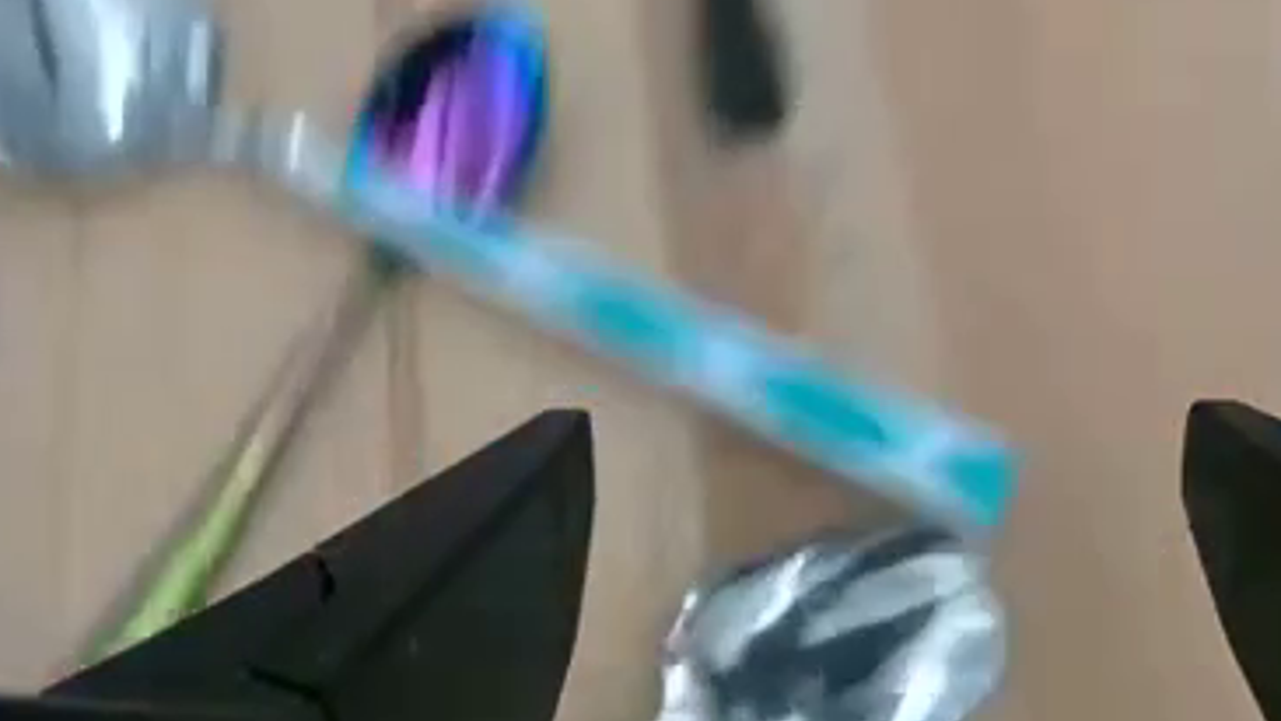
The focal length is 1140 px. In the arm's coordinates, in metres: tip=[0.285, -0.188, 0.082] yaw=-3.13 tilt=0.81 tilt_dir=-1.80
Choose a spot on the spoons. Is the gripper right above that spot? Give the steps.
Spoons: pixel (15, 43)
Going straight down, the gripper lands at: (713, 576)
Offset right in the image ~ -0.124 m
Offset up in the image ~ 0.083 m
Image right, in the arm's axes = (cos(yaw), sin(yaw)) = (cos(-3.13), sin(-3.13)) = (-1.000, -0.012)
Image up, in the arm's axes = (-sin(yaw), cos(yaw)) = (0.012, -1.000)
Move = offset right * image right + offset up * image up = -0.124 * (-1.000, -0.012) + 0.083 * (0.012, -1.000) = (0.125, -0.082) m
New position = tip + move = (0.285, -0.188) + (0.125, -0.082) = (0.410, -0.270) m
Distance to move = sqrt(0.125**2 + (-0.082)**2) = 0.149 m
Lined up (within 0.02 m)? 0.149 >= 0.02, so no
